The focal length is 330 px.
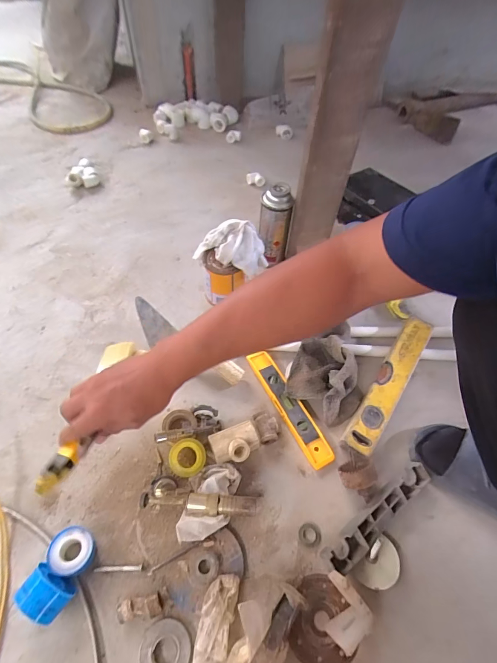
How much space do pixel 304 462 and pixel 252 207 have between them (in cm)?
68.0

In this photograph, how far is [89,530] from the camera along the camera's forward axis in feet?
1.444

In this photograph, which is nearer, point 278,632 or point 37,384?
point 278,632

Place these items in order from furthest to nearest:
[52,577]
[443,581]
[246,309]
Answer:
[443,581] > [52,577] > [246,309]

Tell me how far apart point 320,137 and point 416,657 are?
2.365ft

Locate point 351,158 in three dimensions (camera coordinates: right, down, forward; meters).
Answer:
(0.178, -0.298, 0.577)

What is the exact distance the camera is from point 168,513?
1.545 feet

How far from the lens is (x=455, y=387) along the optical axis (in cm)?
61.3

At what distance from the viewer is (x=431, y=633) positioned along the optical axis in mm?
411

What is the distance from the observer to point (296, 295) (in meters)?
0.342

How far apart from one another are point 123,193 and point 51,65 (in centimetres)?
147.4

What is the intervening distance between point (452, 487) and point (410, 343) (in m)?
0.243

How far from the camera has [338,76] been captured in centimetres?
46.6

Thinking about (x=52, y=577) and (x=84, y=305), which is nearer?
(x=52, y=577)

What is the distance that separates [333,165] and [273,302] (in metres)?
0.381

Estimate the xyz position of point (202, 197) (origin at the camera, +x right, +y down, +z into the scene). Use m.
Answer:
(-0.126, -0.364, 0.910)

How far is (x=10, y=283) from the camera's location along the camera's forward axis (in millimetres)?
749

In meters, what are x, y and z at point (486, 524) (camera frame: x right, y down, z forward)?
(0.345, 0.280, 0.484)

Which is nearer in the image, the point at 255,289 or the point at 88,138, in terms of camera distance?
the point at 255,289

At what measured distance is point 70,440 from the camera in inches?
15.10

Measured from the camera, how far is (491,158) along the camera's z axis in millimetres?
240

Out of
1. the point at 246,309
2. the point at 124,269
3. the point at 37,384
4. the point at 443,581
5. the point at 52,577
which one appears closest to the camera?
the point at 246,309

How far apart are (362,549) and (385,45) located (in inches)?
27.03
